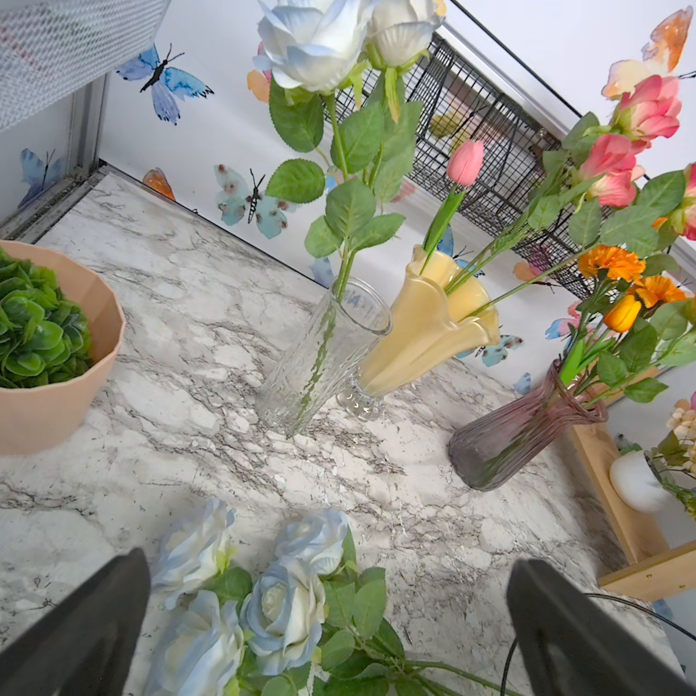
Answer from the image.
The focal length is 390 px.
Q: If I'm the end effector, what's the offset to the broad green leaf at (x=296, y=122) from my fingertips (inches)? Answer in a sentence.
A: The hand-frame displacement from the fingertips to the broad green leaf at (x=296, y=122) is 0.8 in left, 4.0 in up and 10.1 in forward.
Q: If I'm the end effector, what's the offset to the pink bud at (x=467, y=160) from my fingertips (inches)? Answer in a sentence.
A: The hand-frame displacement from the fingertips to the pink bud at (x=467, y=160) is 6.1 in right, 2.8 in up and 16.2 in forward.
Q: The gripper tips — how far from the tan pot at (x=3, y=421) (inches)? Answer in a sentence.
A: Distance from the claw tips to the tan pot at (x=3, y=421) is estimated at 11.7 in.
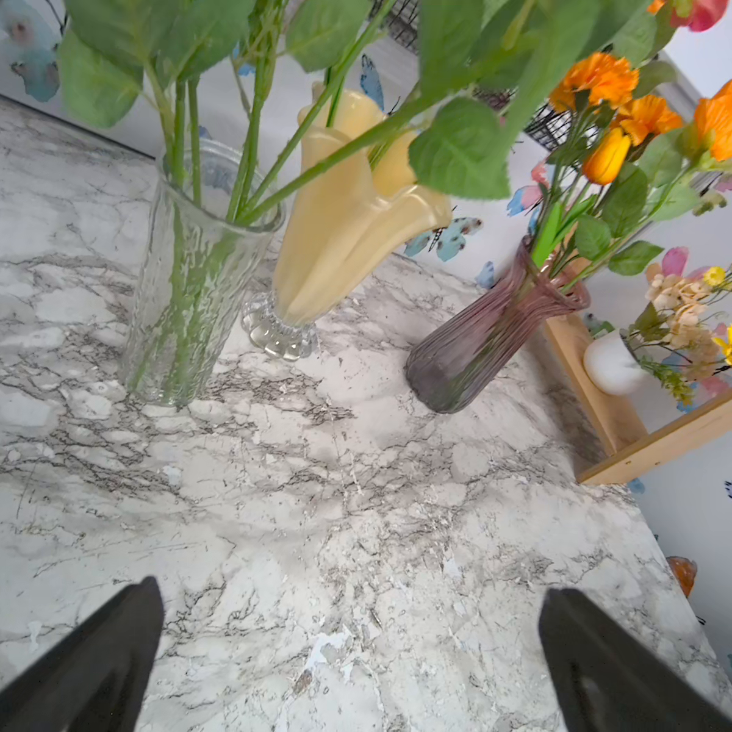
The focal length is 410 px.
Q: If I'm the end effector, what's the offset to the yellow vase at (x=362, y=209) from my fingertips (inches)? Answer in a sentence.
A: The hand-frame displacement from the fingertips to the yellow vase at (x=362, y=209) is 0.4 in right, 2.1 in up and 10.0 in forward.
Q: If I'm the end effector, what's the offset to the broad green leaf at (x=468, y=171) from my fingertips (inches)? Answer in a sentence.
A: The hand-frame displacement from the fingertips to the broad green leaf at (x=468, y=171) is 1.8 in right, 3.2 in up and 4.5 in forward.
